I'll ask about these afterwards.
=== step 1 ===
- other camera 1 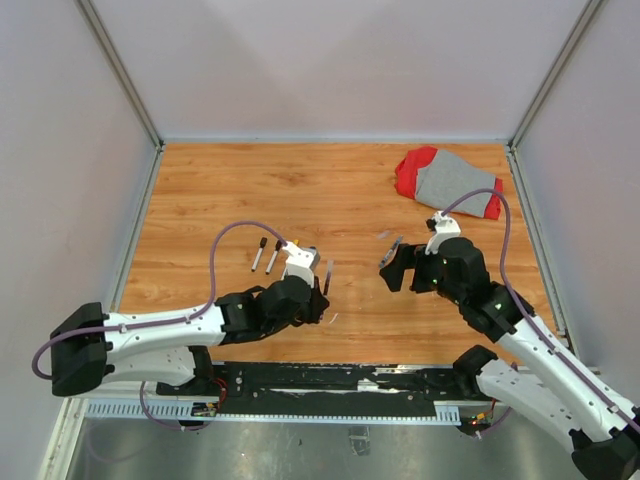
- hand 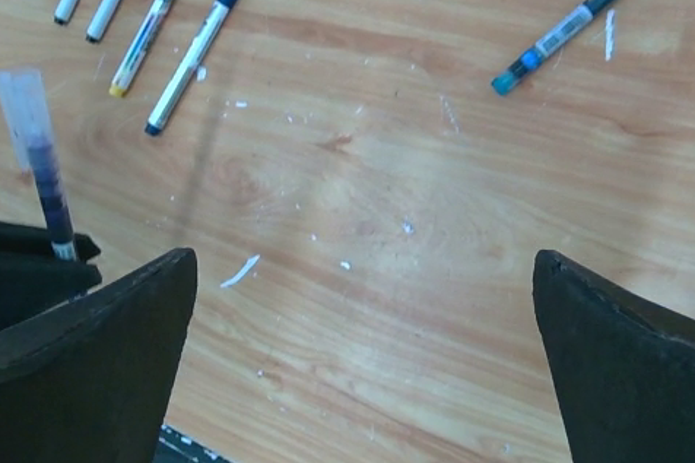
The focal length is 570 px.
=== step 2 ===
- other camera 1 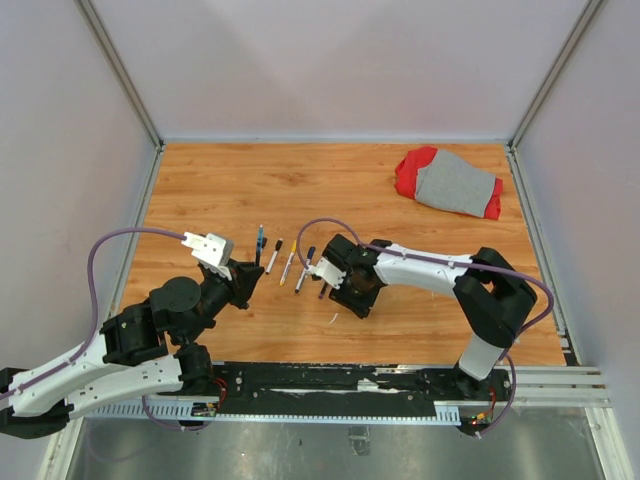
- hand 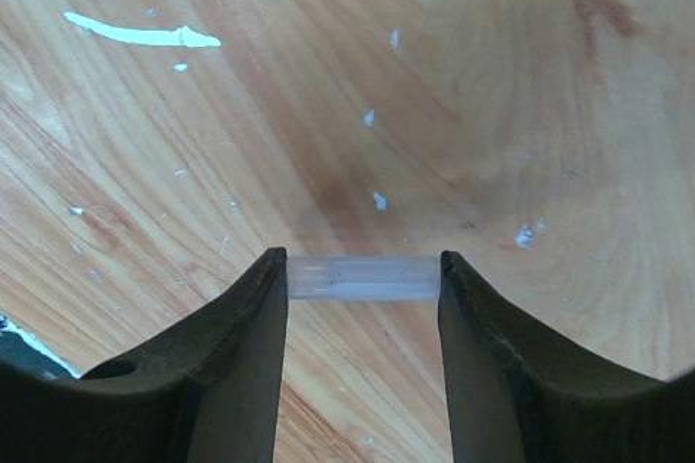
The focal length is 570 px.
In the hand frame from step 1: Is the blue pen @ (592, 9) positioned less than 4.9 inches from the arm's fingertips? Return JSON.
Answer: {"answer": false}
